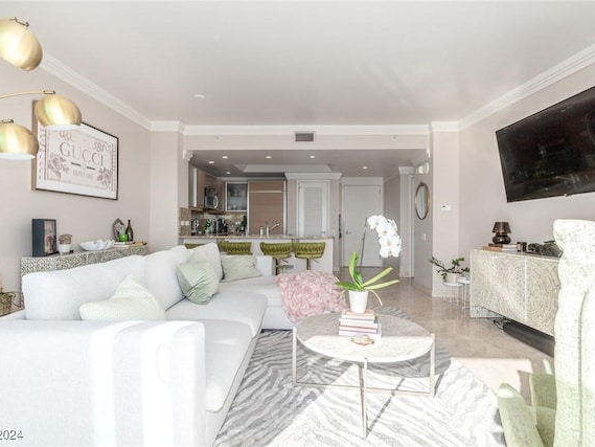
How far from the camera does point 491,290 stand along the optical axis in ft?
11.9

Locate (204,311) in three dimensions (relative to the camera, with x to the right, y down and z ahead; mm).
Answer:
(-688, 651, 2468)

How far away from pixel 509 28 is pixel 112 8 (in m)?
2.96

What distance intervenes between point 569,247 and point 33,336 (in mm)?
1674

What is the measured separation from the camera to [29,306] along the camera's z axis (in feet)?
4.96

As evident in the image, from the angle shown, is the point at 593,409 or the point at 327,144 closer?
the point at 593,409

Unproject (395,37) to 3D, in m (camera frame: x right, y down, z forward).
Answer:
(0.80, -1.51, 2.71)

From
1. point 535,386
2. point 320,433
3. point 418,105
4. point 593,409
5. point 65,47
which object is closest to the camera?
point 593,409

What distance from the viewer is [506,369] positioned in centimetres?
260

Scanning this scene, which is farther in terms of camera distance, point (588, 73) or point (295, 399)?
point (588, 73)

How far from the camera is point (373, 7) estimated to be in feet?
7.66

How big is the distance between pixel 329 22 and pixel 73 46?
87.4 inches

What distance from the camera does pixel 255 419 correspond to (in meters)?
1.88

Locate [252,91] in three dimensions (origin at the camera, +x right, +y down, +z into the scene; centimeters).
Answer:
(-51, -150, 380)

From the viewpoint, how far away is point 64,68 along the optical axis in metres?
3.25

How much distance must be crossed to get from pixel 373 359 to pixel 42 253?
2.89 meters

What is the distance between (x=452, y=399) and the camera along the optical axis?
2.11m

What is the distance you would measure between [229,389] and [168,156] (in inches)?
168

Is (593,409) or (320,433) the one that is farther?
(320,433)

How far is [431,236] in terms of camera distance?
525 cm

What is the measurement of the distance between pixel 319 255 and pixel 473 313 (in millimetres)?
2211

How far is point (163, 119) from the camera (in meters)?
4.97

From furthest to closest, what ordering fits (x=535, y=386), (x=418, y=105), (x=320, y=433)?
(x=418, y=105) > (x=320, y=433) > (x=535, y=386)
